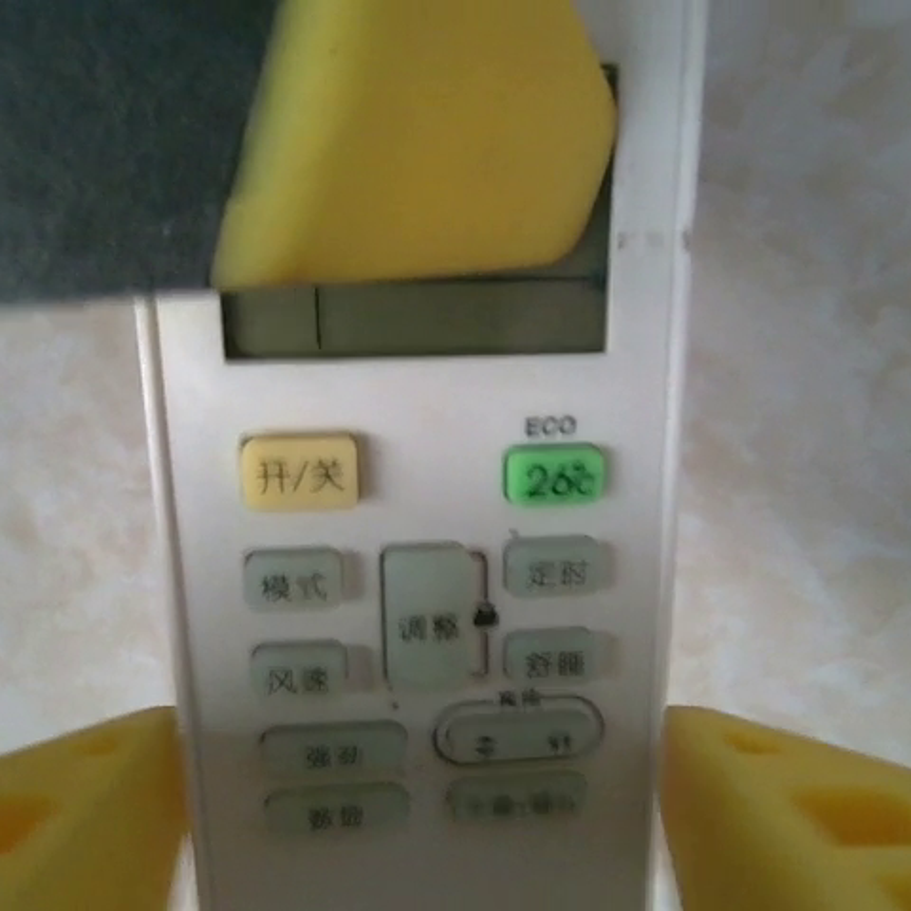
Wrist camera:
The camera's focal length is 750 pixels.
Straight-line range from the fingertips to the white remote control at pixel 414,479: 4 cm.
